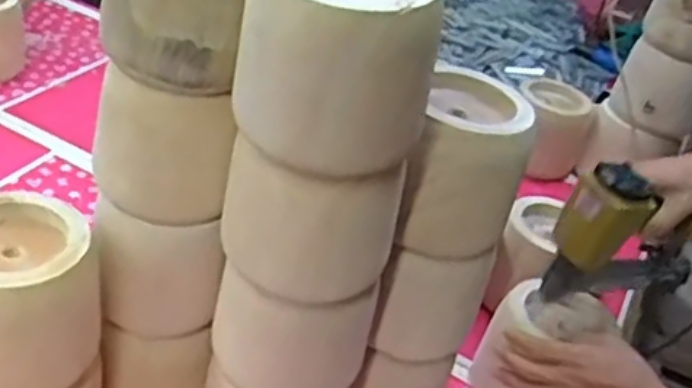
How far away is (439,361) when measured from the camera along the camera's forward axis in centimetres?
83.5

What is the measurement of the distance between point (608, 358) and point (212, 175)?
452 millimetres

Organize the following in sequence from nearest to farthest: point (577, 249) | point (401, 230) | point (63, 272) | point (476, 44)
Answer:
point (63, 272), point (401, 230), point (577, 249), point (476, 44)

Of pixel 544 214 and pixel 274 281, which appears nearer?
pixel 274 281

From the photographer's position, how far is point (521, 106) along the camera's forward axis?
2.287 feet

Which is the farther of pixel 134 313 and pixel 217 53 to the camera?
pixel 134 313

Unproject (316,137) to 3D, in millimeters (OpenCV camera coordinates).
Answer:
(-20, -37, 540)

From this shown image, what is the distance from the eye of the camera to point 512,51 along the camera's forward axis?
165.7cm

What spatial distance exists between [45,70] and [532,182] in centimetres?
83.7

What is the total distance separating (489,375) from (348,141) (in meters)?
0.48

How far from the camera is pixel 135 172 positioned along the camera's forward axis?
0.68 metres

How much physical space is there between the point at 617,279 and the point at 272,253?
18.56 inches

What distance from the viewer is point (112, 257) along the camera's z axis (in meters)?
0.72

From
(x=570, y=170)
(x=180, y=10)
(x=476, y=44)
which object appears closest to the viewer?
(x=180, y=10)

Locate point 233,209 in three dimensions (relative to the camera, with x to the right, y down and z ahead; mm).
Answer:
(-86, 12, 630)

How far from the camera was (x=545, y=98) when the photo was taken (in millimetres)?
1361

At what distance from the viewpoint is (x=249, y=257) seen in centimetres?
64.2

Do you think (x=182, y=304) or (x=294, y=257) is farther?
(x=182, y=304)

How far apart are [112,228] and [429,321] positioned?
1.012 feet

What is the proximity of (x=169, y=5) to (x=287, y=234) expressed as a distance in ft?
0.60

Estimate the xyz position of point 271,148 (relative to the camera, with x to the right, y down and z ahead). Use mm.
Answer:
(-51, -31, 559)

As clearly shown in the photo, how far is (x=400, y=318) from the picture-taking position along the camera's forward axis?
2.605ft

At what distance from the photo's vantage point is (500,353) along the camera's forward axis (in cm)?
90.8
